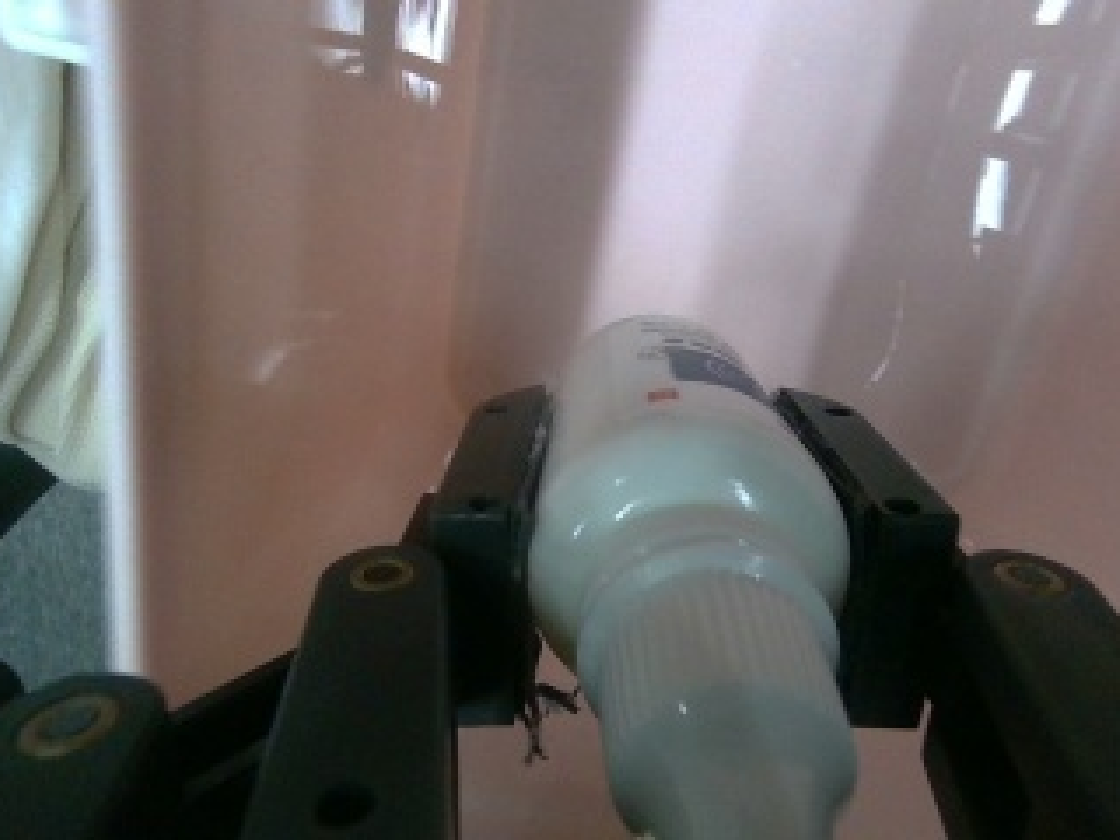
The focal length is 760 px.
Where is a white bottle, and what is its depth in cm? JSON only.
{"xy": [691, 537], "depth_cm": 6.7}
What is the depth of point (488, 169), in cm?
18.0
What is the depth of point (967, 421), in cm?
19.3
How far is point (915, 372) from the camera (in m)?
0.190
